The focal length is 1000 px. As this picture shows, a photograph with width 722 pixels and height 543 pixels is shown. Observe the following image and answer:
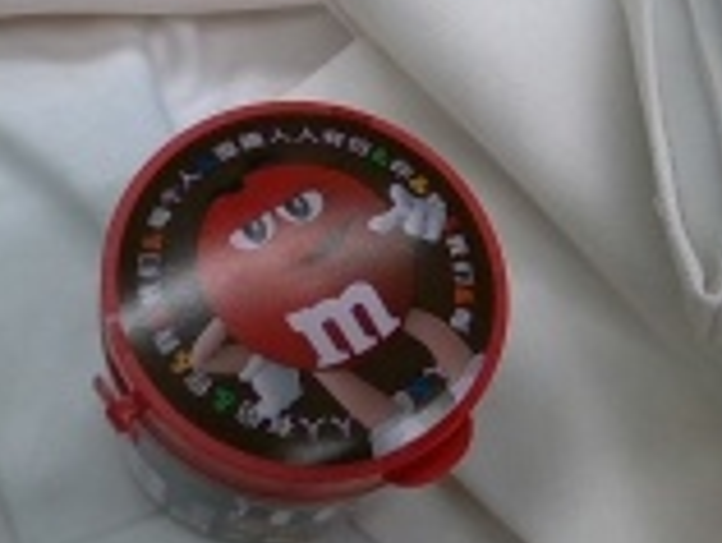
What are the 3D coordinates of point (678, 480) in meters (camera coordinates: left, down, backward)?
(-0.064, 0.043, -0.215)

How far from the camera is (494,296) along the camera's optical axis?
0.16 metres

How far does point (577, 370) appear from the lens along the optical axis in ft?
0.74

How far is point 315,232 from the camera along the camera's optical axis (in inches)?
6.17

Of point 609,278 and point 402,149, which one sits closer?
point 402,149

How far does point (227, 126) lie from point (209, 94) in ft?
0.31

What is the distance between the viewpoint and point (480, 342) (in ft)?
0.52

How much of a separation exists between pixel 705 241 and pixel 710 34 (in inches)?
1.75

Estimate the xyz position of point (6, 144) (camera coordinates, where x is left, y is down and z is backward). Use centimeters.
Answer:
(8.6, -3.1, -23.3)

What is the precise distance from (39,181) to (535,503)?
134 millimetres

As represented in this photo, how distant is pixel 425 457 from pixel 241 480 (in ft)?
0.09

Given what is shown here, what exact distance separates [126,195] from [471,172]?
0.10 m

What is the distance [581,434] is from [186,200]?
0.10 meters

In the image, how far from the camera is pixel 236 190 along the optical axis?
0.16m

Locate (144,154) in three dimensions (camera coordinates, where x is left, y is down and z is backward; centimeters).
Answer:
(5.3, -2.8, -23.6)

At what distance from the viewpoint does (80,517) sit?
212 millimetres

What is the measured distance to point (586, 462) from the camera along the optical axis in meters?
0.21

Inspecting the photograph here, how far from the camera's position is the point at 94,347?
22.7 cm

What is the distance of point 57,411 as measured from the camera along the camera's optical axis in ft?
0.72
